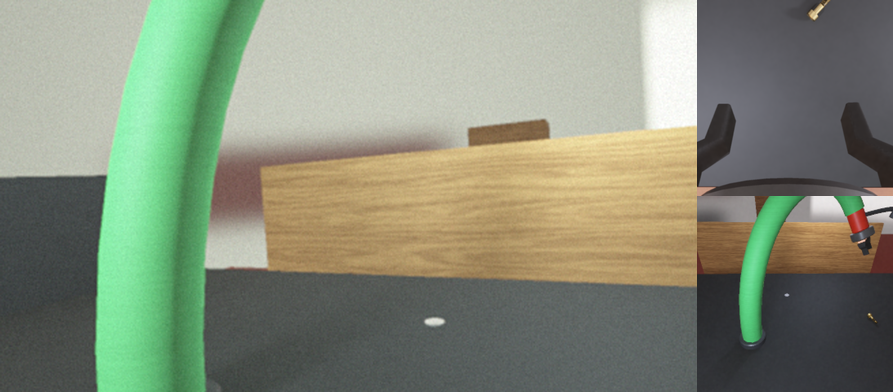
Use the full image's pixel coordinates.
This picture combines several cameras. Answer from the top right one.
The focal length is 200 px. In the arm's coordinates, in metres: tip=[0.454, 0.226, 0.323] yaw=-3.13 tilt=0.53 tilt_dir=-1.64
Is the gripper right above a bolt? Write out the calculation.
Bolt: pixel (817, 10)
Spot straight below the gripper: (780, 58)
Gap right in the picture ≈ 0.060 m
Gap up in the picture ≈ 0.076 m
Picture right, in the arm's axes = (cos(yaw), sin(yaw)) = (cos(-3.13), sin(-3.13)) = (-1.000, -0.012)
Picture up, in the arm's axes = (-sin(yaw), cos(yaw)) = (0.012, -1.000)
Move = gap right × picture right + gap up × picture up = 0.060 × (-1.000, -0.012) + 0.076 × (0.012, -1.000) = (-0.059, -0.077) m
New position = tip + move = (0.454, 0.226) + (-0.059, -0.077) = (0.395, 0.149) m
Distance to move = √((-0.059)² + (-0.077)²) = 0.097 m
Lined up (within 0.02 m)? 0.097 ≥ 0.02, so no
